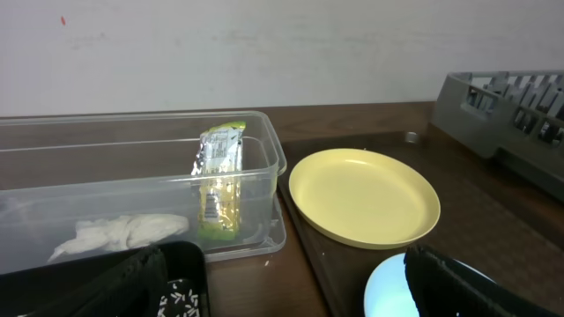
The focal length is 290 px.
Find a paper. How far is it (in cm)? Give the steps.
Location: (119, 237)
Opposite edges: (65, 241), (188, 222)
Apparent span = √((188 - 65)² + (241 - 222)²) = 124 px
True span ≈ 10.3 cm
Depth = focal length · true span / apparent span = 290 · 10.3 / 124 = 24.1 cm
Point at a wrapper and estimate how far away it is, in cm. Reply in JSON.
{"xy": [218, 180], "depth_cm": 24.1}
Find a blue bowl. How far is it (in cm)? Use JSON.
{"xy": [388, 286], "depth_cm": 23.8}
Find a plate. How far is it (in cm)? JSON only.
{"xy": [363, 195], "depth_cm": 37.4}
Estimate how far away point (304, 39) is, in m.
0.560
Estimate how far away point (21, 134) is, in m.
0.302
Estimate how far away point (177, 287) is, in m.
0.253
